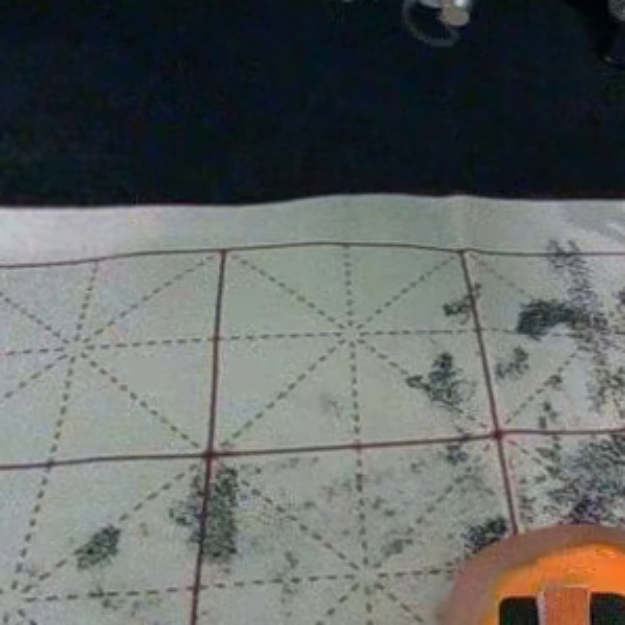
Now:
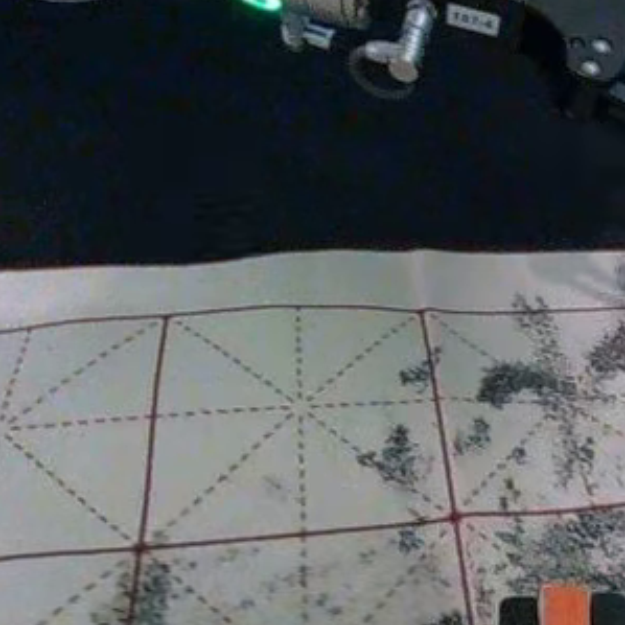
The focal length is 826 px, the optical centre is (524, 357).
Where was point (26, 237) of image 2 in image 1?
[89, 177]
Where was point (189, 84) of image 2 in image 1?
[234, 39]
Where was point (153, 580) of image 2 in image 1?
[223, 482]
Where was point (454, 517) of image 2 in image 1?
[497, 434]
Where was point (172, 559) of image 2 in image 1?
[239, 465]
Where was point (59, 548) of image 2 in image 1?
[136, 453]
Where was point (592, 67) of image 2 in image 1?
out of view
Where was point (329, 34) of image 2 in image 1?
out of view
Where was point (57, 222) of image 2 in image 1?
[117, 164]
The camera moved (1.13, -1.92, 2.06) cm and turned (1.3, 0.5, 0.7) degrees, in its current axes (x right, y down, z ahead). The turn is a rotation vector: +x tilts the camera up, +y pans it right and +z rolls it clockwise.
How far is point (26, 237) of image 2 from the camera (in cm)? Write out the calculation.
In image 1: (89, 177)
Lens distortion: small
Without the rotation = (89, 177) rotated by (-1.3, -0.5, -0.7) degrees = (80, 201)
Parallax in x = 80 - 26 = 54 px
Pixels from centre = 80 - 524 = -444 px
Depth = (focal length * move right - pixels from centre * move ahead) / parallax = (826 * 1.13 - (-444) * 2.06) / 54 = (933.38 - (-914.64)) / 54 = 1848.02 / 54 = 34.2 cm
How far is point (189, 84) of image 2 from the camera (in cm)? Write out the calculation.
In image 1: (234, 39)
Lens distortion: small
Without the rotation = (234, 39) rotated by (-1.3, -0.5, -0.7) degrees = (225, 63)
Parallax in x = 225 - 189 = 36 px
Pixels from centre = 225 - 524 = -299 px
Depth = (focal length * move right - pixels from centre * move ahead) / parallax = (826 * 1.13 - (-299) * 2.06) / 36 = (933.38 - (-615.94)) / 36 = 1549.32 / 36 = 43.0 cm
